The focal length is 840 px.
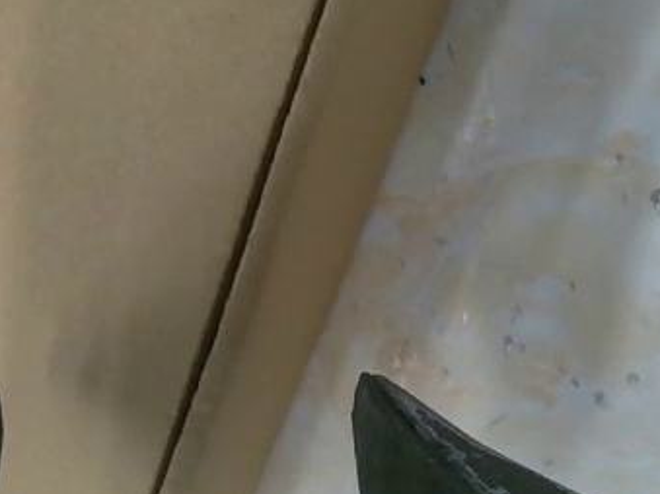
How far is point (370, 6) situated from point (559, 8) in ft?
0.190

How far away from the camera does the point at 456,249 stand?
0.190m

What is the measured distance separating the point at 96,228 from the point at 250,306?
0.031m

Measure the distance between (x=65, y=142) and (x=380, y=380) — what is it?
6.9cm

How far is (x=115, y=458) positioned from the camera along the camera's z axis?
0.501 feet

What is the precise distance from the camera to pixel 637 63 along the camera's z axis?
173 mm

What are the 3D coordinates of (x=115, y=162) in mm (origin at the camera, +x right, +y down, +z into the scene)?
(-37, -15, 142)

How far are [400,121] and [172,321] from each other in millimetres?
72

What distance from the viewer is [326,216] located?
16.2 centimetres

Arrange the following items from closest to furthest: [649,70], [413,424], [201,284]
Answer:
[413,424] → [201,284] → [649,70]

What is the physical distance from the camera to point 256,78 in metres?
0.132

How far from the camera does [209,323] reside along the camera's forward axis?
142 mm

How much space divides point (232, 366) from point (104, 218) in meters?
0.034

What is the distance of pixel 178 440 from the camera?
0.490 ft

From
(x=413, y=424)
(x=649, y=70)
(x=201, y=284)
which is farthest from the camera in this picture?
(x=649, y=70)

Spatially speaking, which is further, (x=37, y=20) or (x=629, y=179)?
(x=629, y=179)

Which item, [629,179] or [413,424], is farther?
[629,179]

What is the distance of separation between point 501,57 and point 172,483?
10.8 cm

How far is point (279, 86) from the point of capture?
13.1 centimetres

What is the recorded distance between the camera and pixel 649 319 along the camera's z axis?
0.180 metres

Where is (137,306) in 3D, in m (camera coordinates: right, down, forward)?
(-0.034, 0.010, 0.146)

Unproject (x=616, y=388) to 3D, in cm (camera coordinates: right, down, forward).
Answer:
(5.8, 2.9, 18.4)

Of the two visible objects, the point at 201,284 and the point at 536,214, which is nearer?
the point at 201,284
